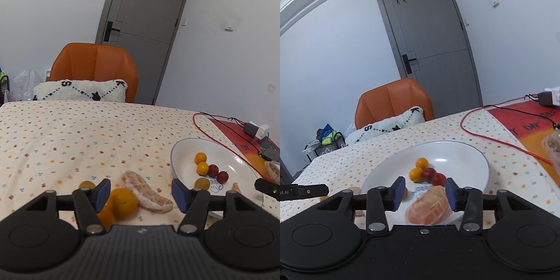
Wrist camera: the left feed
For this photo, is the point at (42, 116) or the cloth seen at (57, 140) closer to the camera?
The cloth seen at (57, 140) is closer to the camera.
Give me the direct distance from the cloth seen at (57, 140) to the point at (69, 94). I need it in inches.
Around 17.7 inches.
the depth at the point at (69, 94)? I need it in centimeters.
Looks like 65.3 centimeters.
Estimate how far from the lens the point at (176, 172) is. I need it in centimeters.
Roughly 24.8 centimeters from the viewpoint.
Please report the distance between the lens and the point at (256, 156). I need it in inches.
Depth: 17.3 inches.
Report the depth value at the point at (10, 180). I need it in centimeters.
Approximately 17.8 centimeters.
